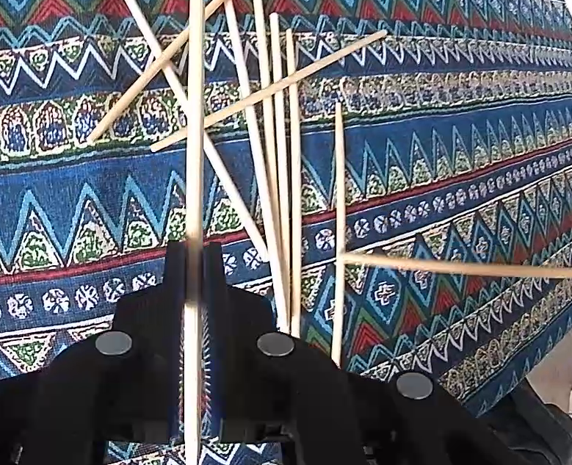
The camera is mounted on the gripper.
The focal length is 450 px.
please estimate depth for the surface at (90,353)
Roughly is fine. Roughly 8 centimetres from the viewpoint.
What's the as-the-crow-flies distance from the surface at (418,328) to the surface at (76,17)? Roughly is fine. I'd say 27 centimetres.
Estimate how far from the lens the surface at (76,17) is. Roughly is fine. Estimated at 18 centimetres.
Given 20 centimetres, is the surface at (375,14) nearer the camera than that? Nope.
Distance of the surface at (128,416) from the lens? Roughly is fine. Close to 7 centimetres.
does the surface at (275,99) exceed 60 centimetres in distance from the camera Nope.
